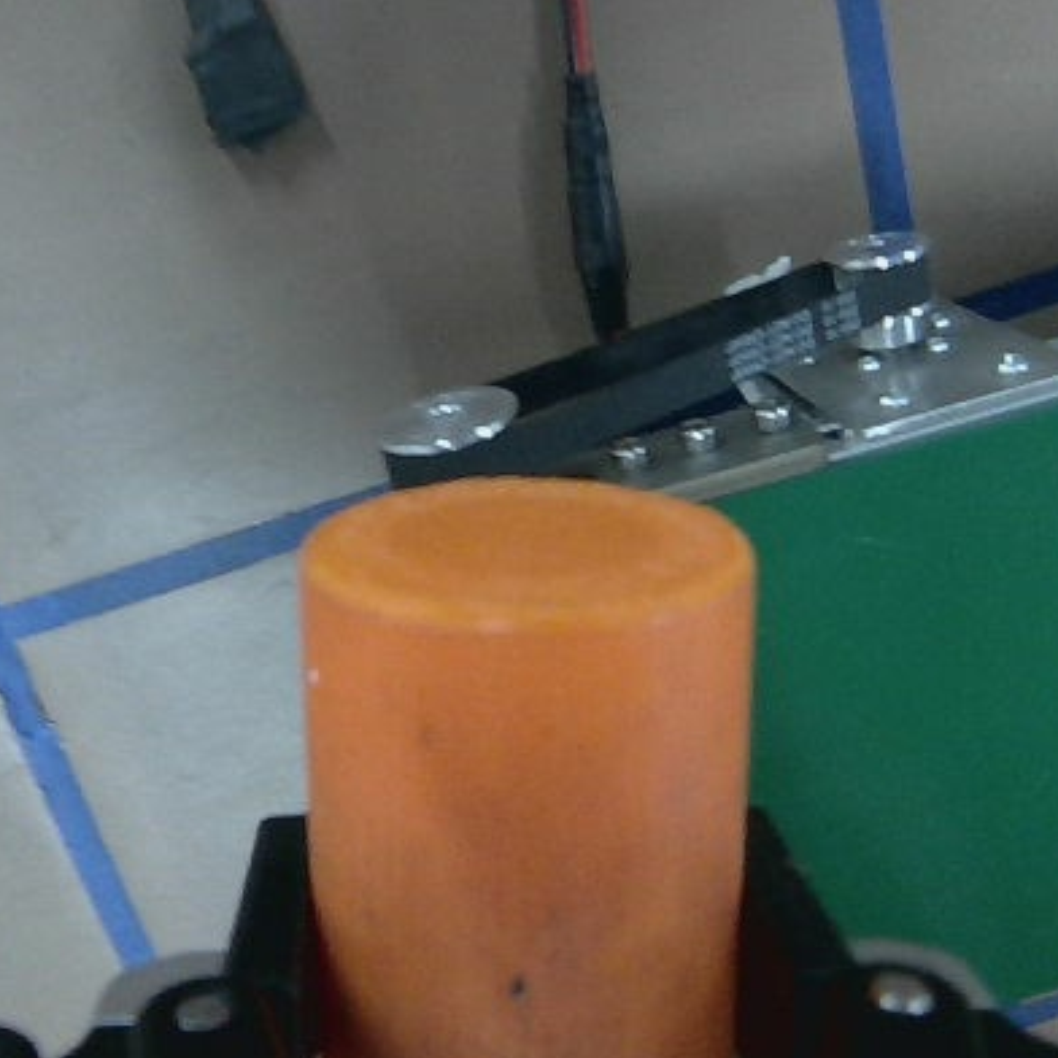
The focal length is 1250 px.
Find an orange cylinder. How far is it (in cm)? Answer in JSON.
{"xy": [527, 646], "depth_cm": 12.0}
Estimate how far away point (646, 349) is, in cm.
25.6
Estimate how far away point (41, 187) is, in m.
0.275
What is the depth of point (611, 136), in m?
0.286
